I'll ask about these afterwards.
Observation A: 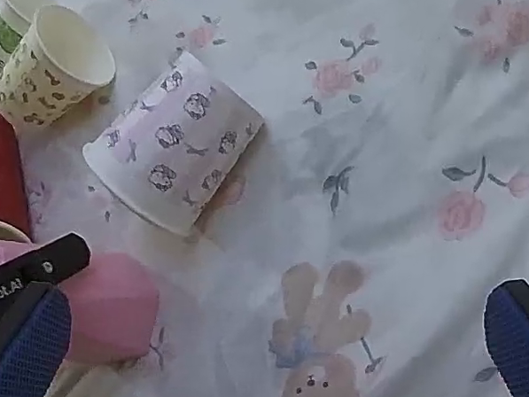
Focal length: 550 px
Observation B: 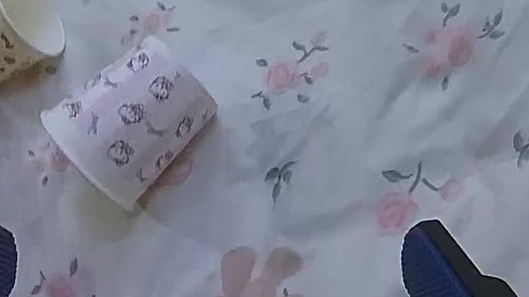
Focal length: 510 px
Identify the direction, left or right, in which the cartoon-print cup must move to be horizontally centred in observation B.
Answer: Right.
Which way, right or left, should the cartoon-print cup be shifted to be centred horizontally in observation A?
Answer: Right.
